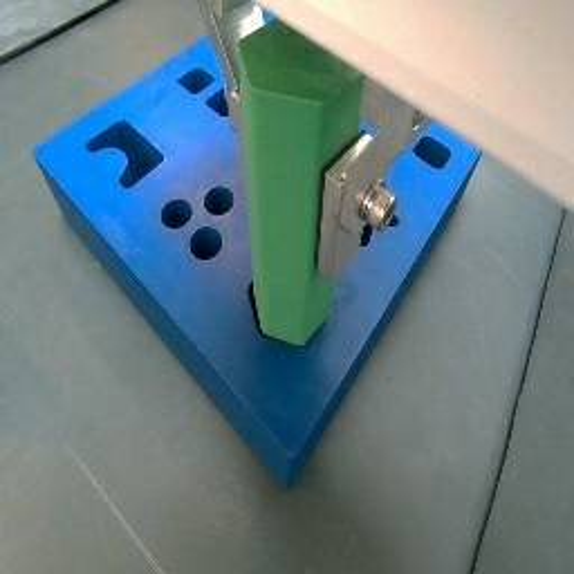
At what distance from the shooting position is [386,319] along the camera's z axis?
0.688 feet

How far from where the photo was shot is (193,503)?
18.5cm

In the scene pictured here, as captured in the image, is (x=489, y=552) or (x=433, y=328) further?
(x=433, y=328)

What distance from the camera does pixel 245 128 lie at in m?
0.114

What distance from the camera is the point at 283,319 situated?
0.162m

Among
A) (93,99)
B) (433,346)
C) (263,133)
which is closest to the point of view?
(263,133)

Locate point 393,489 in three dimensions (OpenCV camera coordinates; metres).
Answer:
(0.062, 0.084, 0.191)

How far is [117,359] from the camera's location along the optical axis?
0.219 metres

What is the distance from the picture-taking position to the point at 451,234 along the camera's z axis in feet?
0.901

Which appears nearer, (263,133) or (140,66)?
(263,133)

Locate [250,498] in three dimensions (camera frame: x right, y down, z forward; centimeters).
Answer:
(-1.6, 8.5, 18.7)

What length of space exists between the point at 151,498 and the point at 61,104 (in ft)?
0.978

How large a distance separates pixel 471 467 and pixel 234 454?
135mm

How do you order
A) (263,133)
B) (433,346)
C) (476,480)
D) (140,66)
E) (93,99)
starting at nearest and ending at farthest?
(263,133), (476,480), (433,346), (93,99), (140,66)

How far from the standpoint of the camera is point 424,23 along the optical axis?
6.6cm

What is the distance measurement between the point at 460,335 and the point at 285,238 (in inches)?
6.37

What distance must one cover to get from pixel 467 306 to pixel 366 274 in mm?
101

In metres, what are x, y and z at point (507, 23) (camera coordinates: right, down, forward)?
(0.039, -0.034, 0.060)

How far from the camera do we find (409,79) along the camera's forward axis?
0.069 meters

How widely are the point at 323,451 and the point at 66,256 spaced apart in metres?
0.208

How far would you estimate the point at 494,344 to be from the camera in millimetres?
233

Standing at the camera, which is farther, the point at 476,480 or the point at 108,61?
the point at 108,61

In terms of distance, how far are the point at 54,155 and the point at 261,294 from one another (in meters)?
0.171
